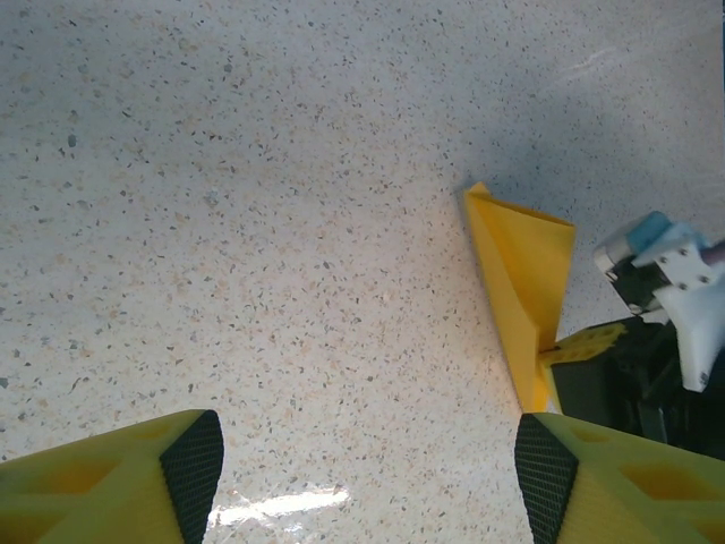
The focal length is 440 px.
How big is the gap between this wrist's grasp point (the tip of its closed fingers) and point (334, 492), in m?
0.185

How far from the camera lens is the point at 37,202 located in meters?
0.186

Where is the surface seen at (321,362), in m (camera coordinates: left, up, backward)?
(0.024, -0.052, -0.252)

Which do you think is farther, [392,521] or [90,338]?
[392,521]

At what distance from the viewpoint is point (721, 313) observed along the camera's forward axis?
0.666ft

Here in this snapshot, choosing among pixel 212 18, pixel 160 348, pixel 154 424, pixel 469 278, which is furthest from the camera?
pixel 469 278

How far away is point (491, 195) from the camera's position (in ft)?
1.093

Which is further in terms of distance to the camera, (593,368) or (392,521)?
(392,521)

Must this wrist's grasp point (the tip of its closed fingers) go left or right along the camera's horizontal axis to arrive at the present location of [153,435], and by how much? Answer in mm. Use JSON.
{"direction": "left", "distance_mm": 38}

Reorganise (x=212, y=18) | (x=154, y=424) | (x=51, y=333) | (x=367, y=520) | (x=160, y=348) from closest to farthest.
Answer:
(x=154, y=424), (x=51, y=333), (x=160, y=348), (x=212, y=18), (x=367, y=520)

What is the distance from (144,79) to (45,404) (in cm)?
15.3

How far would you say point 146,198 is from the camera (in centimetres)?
20.9

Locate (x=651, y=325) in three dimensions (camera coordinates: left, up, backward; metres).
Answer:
(-0.166, -0.031, -0.250)

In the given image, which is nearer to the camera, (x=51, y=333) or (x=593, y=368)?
(x=51, y=333)

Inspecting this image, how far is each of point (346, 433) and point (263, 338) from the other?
7.7 cm

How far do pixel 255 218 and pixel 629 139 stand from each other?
0.409m

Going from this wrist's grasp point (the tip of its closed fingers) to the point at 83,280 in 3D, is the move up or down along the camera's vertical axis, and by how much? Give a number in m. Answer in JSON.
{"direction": "up", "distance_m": 0.030}

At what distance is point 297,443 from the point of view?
0.242 m

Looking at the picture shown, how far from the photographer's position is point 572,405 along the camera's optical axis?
0.869 feet

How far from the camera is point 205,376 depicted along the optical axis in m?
0.218

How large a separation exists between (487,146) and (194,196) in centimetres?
22.1

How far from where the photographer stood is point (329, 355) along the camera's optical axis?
25.5 centimetres

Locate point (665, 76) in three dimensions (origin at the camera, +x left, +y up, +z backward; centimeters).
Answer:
(-34.8, 22.4, -50.1)

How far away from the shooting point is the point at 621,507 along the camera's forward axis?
5.7cm

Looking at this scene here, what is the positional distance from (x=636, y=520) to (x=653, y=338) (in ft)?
0.725

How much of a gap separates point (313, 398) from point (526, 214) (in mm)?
177

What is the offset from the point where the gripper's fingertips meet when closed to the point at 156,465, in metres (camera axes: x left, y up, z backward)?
(0.033, 0.004, 0.025)
